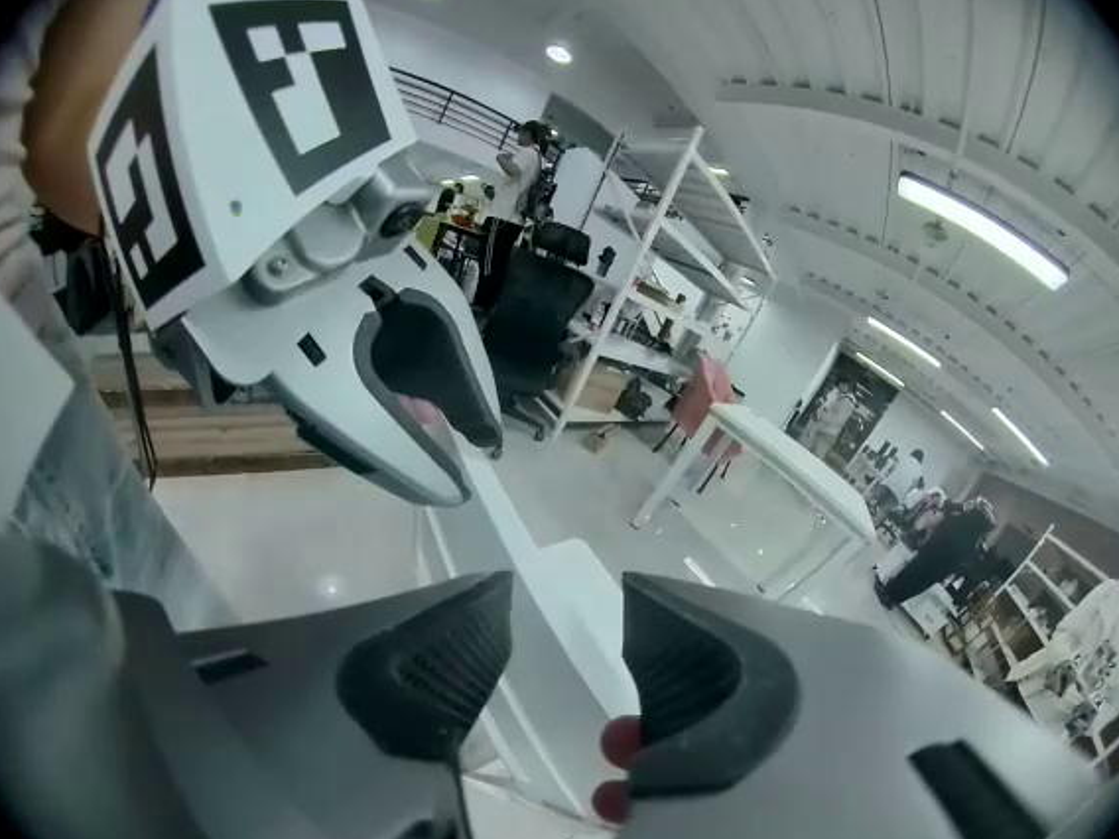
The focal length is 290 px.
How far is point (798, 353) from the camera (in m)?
5.021
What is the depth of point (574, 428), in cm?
224.1
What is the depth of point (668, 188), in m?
1.251
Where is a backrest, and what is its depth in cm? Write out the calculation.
Position in the image: (542, 296)
Opposite edges: (498, 300), (566, 327)
Size in the image = √((566 − 498)² + (327 − 300)²) = 73 px
Physical size ≈ 43.7 cm
Distance = focal length × physical size / size in the image = 290 × 43.7 / 73 = 173.6 cm
